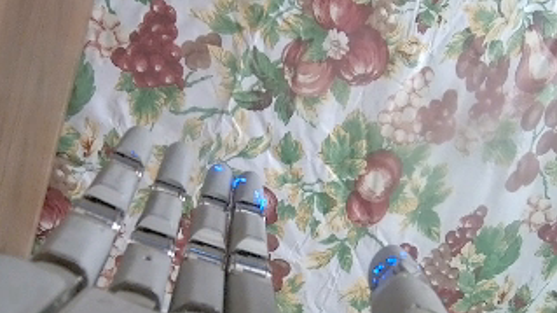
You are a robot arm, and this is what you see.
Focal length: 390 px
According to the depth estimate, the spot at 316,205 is 51.1cm from the camera.
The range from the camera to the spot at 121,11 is 45.2cm.
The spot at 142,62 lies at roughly 45.9cm from the camera.
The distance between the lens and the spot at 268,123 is 48.9cm.
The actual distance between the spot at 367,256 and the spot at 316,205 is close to 10.0cm.
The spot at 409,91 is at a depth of 51.1cm.
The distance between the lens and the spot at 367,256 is 53.1cm.
